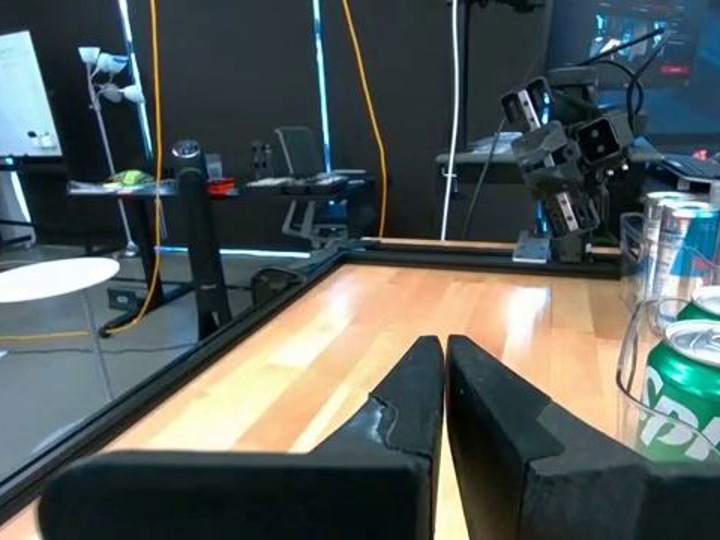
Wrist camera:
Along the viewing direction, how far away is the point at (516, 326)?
About 1.8 feet.

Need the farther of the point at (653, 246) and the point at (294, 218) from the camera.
The point at (294, 218).

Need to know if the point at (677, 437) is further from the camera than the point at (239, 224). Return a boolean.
False

